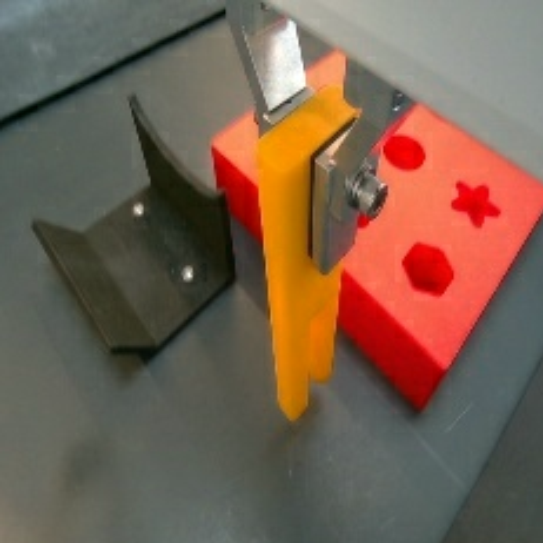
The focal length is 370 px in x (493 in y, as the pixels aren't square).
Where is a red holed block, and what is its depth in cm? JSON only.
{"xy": [457, 217], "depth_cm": 27.9}
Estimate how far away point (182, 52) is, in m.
0.462
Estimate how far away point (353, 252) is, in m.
0.260
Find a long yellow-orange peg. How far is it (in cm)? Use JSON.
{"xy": [304, 304], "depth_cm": 17.4}
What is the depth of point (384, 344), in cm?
25.9
